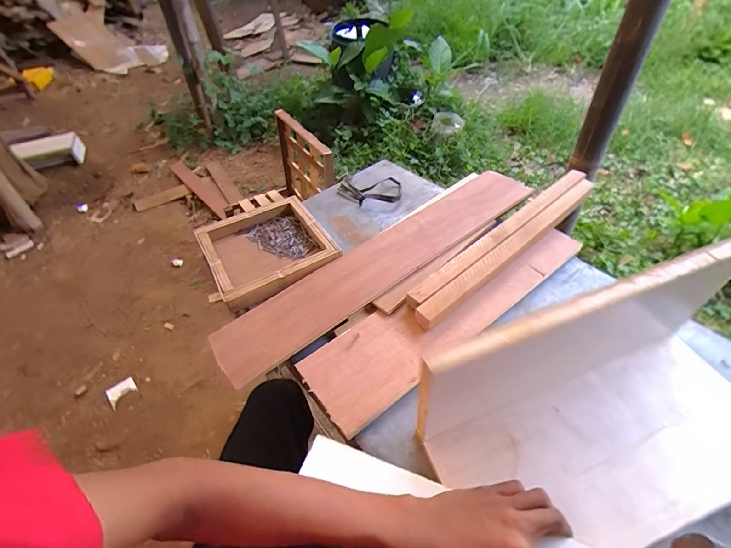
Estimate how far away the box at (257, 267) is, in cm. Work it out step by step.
Opposite edges: (209, 301), (330, 237)
True size ≈ 27.9 cm
Apparent size = √((330 − 209)² + (301 − 237)²) = 137 px
Focal length ≈ 360 px
Depth = focal length × true size ÷ apparent size = 360 × 27.9 ÷ 137 = 73.3 cm
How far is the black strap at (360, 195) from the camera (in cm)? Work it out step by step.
Opposite edges: (337, 190), (401, 191)
True size ≈ 15.6 cm
Apparent size = √((401 − 337)² + (191 − 190)²) = 64 px
Depth = focal length × true size ÷ apparent size = 360 × 15.6 ÷ 64 = 87.8 cm
